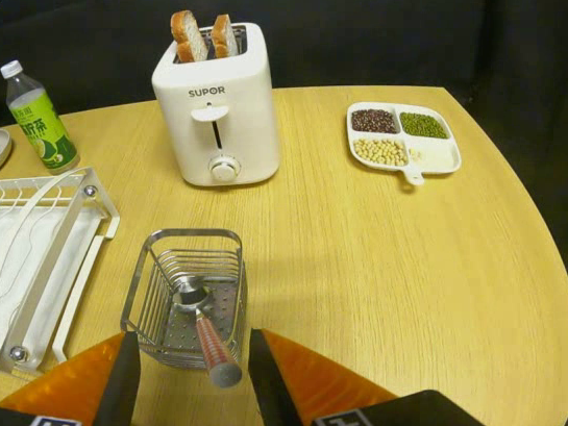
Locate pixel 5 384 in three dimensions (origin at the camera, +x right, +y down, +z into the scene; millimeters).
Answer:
(-252, 204, 208)

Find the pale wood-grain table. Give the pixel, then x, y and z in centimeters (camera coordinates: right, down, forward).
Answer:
(405, 301), at (11.5, 9.0, 28.9)

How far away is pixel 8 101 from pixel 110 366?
430 millimetres

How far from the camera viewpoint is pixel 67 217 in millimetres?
267

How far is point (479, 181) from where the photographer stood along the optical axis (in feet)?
1.286

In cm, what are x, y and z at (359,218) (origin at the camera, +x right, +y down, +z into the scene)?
(8.0, 0.7, 35.7)

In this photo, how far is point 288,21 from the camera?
539mm

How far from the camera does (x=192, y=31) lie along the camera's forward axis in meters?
0.333

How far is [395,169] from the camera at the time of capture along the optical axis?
15.24 inches

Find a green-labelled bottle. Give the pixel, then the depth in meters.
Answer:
(40,119), 0.348 meters

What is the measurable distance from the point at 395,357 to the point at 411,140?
0.299 meters

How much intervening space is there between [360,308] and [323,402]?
20.6 cm

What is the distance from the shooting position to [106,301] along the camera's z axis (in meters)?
0.288

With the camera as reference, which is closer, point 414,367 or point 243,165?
point 414,367

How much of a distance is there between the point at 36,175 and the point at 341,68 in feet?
2.007

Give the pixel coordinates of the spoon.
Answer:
[202,322]

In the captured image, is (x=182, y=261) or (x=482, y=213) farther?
(x=482, y=213)

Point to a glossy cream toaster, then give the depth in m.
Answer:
(216, 108), 0.299 m

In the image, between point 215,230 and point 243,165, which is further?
point 243,165

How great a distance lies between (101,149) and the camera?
0.460 meters

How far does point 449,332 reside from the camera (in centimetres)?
26.4
